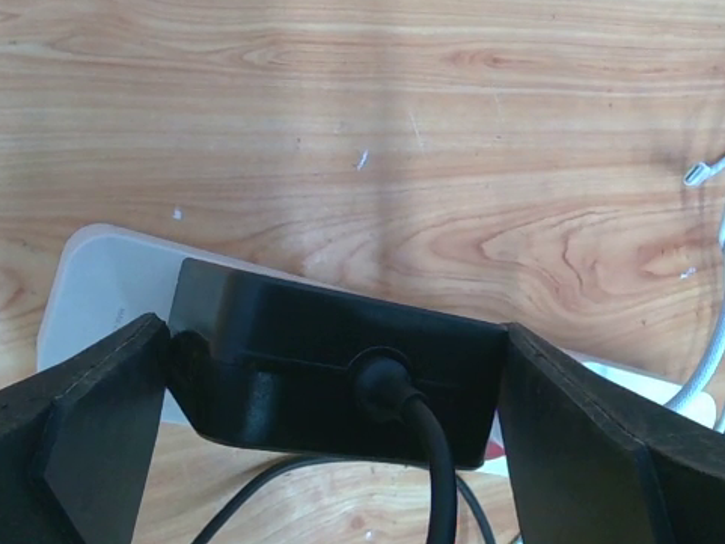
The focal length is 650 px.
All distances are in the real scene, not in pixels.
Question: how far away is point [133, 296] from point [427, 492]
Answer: roughly 5.3 inches

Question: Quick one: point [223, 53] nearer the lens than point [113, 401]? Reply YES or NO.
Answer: NO

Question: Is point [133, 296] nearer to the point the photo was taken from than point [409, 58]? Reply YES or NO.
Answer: YES

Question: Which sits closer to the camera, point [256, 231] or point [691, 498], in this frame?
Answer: point [691, 498]

